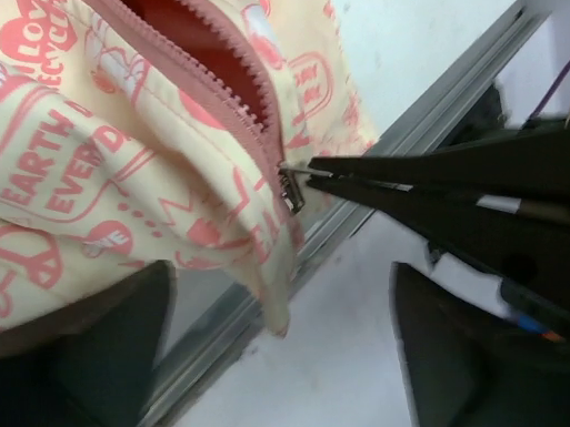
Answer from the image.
how far apart pixel <39, 0> and pixel <361, 83>
[m] Answer: 0.24 m
Pixel <296, 364> vs pixel <213, 80>: is the first one farther from the camera? (yes/no) Answer: Yes
Who is nearer to the camera, pixel <437, 152> or pixel <351, 112>? Answer: Pixel <437, 152>
distance from pixel <371, 309> to pixel <296, 364>? [m] Answer: 0.10 m
